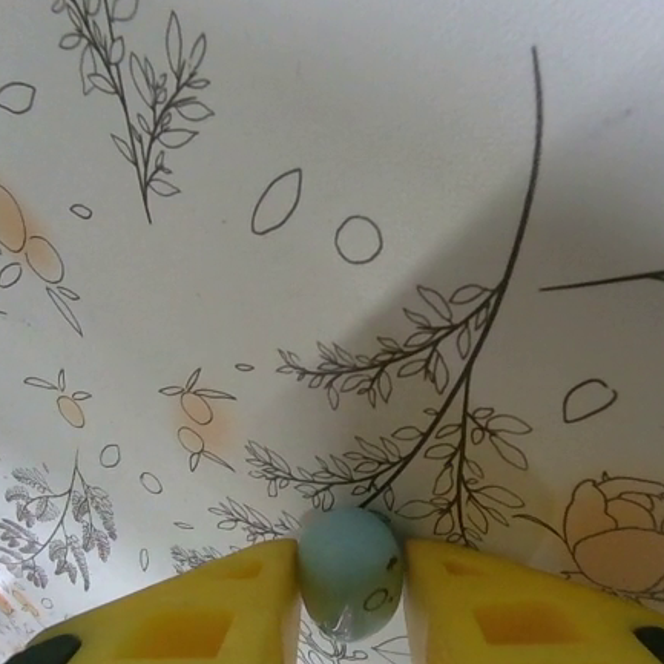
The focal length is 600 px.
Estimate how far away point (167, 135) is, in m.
0.074
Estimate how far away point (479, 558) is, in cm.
8.1
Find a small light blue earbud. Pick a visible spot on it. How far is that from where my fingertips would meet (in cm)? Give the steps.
Where the fingertips would meet: pixel (354, 566), depth: about 9.3 cm
Small light blue earbud: pixel (350, 566), depth: about 8.5 cm
Ahead = object depth - fingertip depth = 8.5 - 9.3 = -0.8 cm
Right of the fingertips: about -0.1 cm
Down from the fingertips: about -0.3 cm
Straight-line distance = sqrt(ahead^2 + right^2 + down^2) = sqrt((-0.8)^2 + (-0.1)^2 + (-0.3)^2) = 0.9 cm
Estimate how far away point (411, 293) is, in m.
0.068
